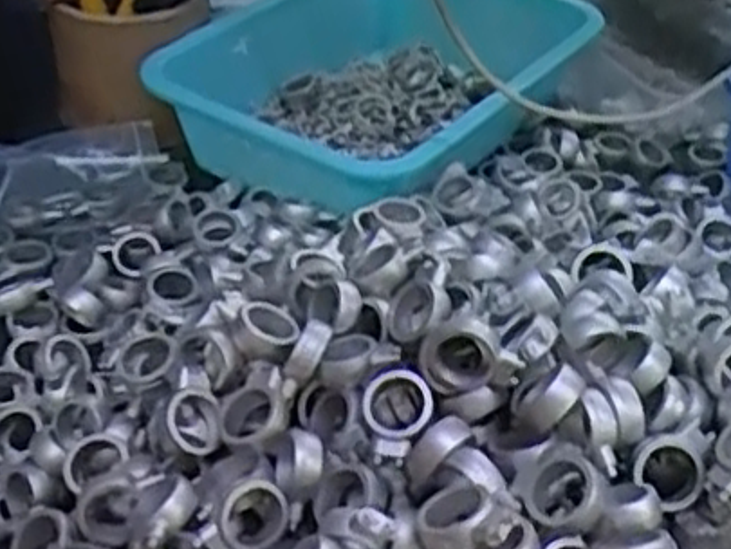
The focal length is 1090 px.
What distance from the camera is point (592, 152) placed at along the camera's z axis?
67.7 cm

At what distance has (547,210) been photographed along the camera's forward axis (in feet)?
1.910

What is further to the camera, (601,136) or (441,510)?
(601,136)

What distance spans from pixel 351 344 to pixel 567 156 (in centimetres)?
27.2

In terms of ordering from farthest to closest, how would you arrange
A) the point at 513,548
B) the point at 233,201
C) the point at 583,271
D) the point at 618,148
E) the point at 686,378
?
1. the point at 618,148
2. the point at 233,201
3. the point at 583,271
4. the point at 686,378
5. the point at 513,548

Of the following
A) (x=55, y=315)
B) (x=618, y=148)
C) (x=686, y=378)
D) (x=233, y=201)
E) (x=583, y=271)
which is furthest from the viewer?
(x=618, y=148)

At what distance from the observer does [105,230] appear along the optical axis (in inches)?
25.24

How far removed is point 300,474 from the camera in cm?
39.1

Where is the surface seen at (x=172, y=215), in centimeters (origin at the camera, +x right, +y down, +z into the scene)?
(-10.8, -3.3, 61.4)

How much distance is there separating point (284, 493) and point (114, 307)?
0.712ft

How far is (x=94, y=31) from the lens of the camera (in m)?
0.743

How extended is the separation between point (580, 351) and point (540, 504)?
0.060 m

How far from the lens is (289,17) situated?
2.446 ft

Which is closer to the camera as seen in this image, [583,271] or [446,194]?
[583,271]

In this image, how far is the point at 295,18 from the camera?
2.458 ft

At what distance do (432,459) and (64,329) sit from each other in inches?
10.04

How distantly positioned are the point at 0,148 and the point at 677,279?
0.458m

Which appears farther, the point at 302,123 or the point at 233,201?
the point at 302,123

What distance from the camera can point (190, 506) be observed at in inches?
15.57

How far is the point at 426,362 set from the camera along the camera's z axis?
0.398 meters

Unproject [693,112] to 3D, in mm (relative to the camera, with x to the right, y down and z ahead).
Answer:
(208, -102, 678)

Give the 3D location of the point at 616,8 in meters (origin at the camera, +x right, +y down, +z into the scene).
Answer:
(0.193, -0.205, 0.823)

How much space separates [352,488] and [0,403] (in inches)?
7.85
